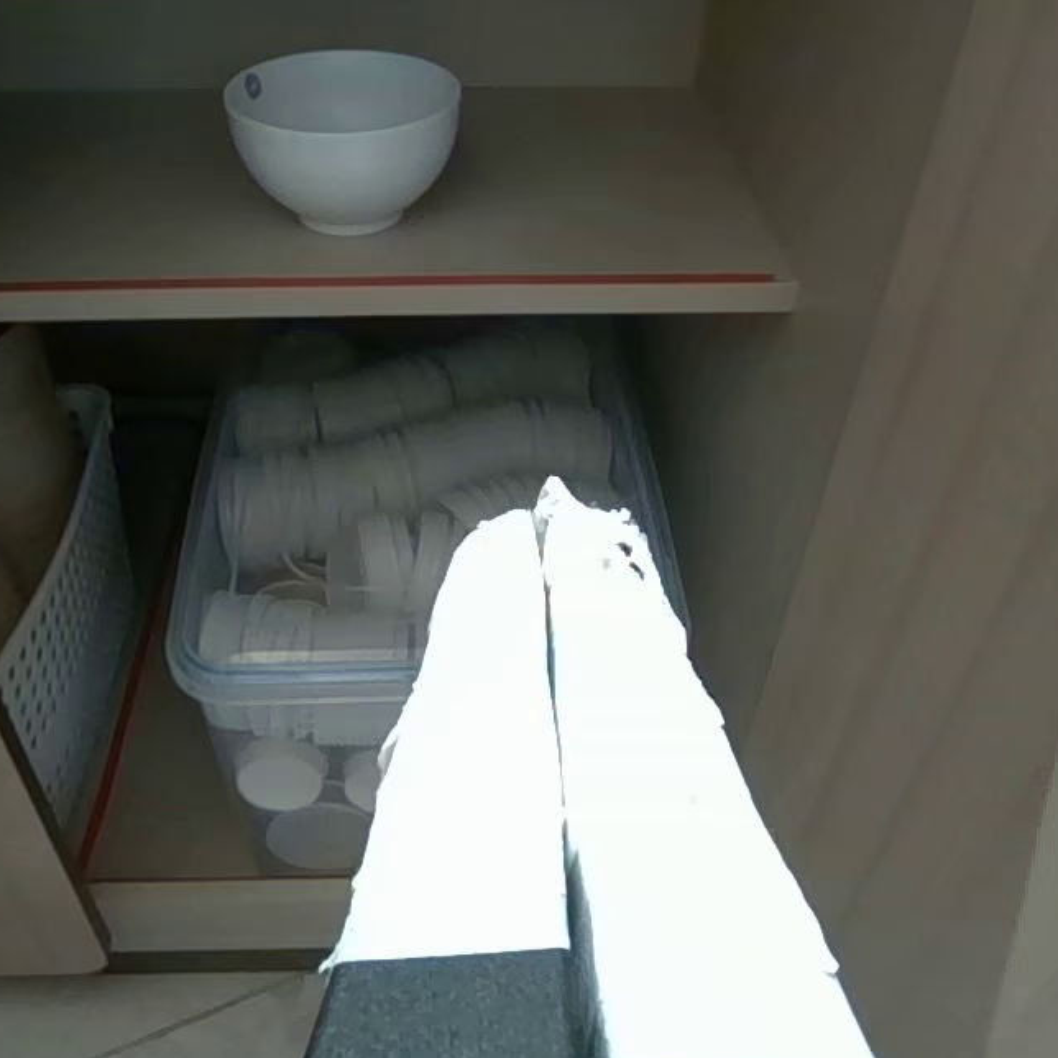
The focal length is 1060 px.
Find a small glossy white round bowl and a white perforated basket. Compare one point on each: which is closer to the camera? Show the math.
Small glossy white round bowl: at (352, 96), depth ≈ 55.6 cm
White perforated basket: at (59, 667), depth ≈ 70.8 cm
Compare the depths: 55.6 < 70.8
Answer: small glossy white round bowl
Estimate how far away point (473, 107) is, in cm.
65.4
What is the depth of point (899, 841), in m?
0.42
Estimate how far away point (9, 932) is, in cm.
67.6
